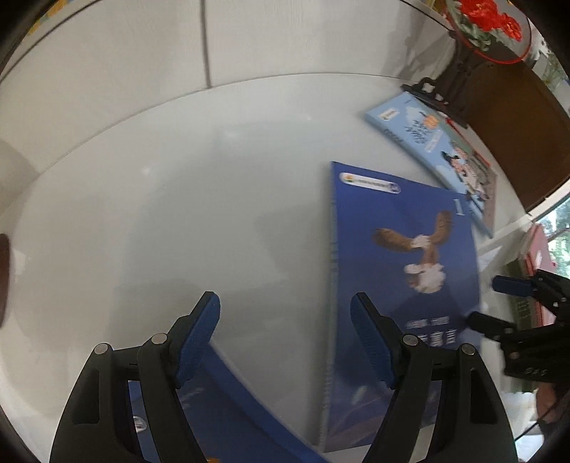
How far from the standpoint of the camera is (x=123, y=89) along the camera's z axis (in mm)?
144

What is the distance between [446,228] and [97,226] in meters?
0.297

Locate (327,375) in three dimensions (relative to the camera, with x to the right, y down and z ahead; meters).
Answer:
(0.027, 0.082, 0.111)

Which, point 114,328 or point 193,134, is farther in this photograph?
point 193,134

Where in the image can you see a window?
(560, 232)

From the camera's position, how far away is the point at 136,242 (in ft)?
0.432

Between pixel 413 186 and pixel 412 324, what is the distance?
119 millimetres

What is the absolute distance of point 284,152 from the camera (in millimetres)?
174

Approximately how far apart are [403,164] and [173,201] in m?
0.212

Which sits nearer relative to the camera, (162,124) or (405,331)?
(405,331)

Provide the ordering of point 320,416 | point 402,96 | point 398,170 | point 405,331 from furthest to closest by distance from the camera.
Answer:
point 402,96 → point 398,170 → point 405,331 → point 320,416

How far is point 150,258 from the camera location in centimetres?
12.9

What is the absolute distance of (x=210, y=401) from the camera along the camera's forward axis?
96mm

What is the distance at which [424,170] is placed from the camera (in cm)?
19.0

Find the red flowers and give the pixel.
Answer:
(488, 17)

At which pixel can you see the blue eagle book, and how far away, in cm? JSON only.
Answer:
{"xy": [402, 270], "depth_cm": 14.0}

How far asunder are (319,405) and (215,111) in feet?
0.861

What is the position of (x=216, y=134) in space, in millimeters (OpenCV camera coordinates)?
(-60, -94, 177)

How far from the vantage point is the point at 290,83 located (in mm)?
225

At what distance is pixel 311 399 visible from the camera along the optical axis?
10.5cm
